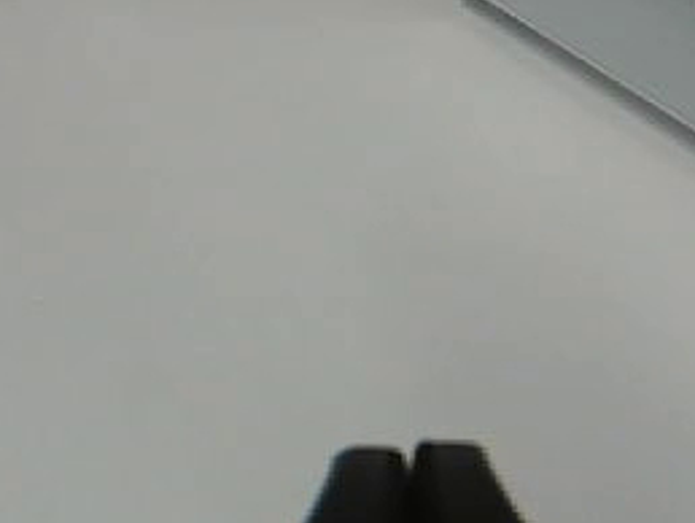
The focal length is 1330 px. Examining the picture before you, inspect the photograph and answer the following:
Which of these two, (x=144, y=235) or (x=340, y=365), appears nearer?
(x=340, y=365)

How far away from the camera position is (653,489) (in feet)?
1.295

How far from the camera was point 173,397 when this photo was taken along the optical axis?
1.470ft

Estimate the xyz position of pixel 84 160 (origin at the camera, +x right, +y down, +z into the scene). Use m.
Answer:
(-0.103, -0.040, 0.526)

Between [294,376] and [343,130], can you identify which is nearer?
[294,376]

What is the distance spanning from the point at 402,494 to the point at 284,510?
0.314 meters

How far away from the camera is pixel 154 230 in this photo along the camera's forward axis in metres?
0.496

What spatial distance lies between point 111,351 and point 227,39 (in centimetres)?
15.6

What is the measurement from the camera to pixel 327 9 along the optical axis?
0.555 m

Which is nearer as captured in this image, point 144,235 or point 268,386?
point 268,386

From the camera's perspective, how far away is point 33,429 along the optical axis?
0.451 meters

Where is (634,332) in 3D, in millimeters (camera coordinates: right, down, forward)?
(93, 23, 429)

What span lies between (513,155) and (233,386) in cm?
13.4

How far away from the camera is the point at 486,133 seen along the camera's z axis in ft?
1.627

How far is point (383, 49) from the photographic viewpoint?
53.4 cm

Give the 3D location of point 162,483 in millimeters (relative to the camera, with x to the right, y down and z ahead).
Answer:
(-58, 70, 428)

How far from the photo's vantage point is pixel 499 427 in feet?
1.368

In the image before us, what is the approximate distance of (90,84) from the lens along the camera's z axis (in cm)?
55.3

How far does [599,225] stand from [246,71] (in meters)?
0.166

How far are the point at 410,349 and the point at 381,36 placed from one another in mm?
155
